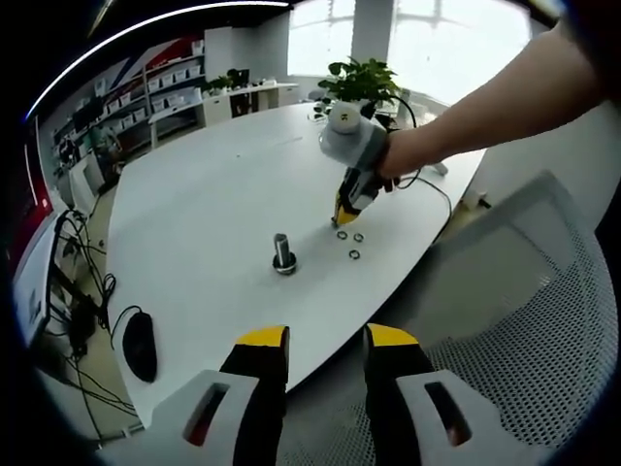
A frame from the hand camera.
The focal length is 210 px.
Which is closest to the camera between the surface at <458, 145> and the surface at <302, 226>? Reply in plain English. In this photo, of the surface at <458, 145> and the surface at <302, 226>, the one closer to the camera is the surface at <458, 145>.
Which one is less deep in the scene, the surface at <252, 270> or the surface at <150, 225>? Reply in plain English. Weighing the surface at <252, 270> against the surface at <150, 225> for camera distance, the nearer is the surface at <252, 270>.
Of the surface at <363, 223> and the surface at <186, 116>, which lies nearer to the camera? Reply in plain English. Comparing the surface at <363, 223> with the surface at <186, 116>, the nearer to the camera is the surface at <363, 223>.
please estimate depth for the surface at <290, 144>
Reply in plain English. Measured from the camera, the surface at <290, 144> is 66 cm away.
